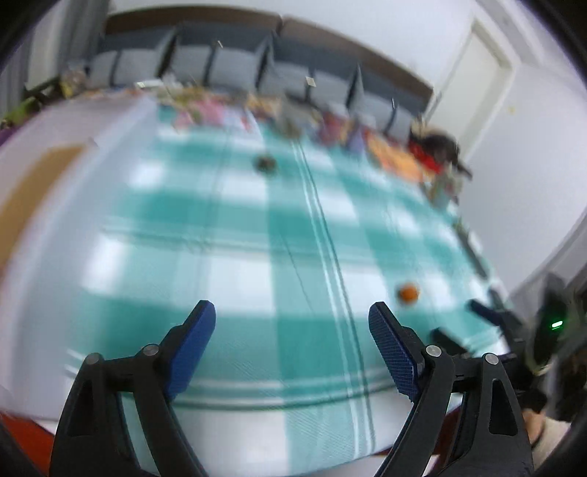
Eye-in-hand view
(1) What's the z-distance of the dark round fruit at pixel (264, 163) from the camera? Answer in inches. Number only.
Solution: 15.1
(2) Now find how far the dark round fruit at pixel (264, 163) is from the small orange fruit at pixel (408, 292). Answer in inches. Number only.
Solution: 12.5
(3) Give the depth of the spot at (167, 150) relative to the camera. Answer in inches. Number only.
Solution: 14.0
